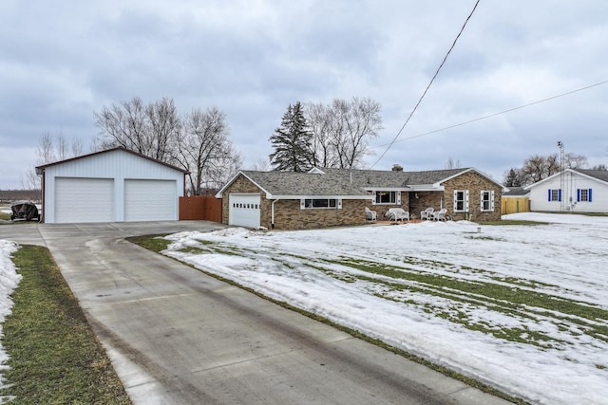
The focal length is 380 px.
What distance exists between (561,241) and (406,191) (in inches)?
555

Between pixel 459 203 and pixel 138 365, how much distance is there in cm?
2763

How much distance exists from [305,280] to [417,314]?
3.00 m

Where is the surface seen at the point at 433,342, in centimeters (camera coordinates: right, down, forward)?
(162, 175, 477)

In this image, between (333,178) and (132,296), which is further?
(333,178)

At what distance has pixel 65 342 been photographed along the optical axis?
4746 millimetres

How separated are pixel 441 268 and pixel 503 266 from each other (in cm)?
192

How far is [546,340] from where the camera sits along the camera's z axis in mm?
5020

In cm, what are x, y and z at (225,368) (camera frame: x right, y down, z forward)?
(-86, 182, 418)

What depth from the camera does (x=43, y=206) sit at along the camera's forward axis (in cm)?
2447

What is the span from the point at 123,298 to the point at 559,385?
6757 mm

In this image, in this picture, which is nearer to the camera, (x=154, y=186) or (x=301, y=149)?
(x=154, y=186)

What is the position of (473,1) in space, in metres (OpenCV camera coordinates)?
(4.47, -5.31, 10.09)

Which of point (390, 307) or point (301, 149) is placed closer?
point (390, 307)

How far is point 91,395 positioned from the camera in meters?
3.50

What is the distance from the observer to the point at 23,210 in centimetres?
2623

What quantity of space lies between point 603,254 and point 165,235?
17.0 metres

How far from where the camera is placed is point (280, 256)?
1177 cm

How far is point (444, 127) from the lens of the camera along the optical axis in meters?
28.4

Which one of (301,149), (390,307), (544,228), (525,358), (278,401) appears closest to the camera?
(278,401)

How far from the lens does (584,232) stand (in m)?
18.9

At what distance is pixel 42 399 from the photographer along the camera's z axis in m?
3.38

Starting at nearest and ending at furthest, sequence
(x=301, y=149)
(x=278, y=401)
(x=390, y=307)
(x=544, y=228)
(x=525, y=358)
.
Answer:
(x=278, y=401) < (x=525, y=358) < (x=390, y=307) < (x=544, y=228) < (x=301, y=149)
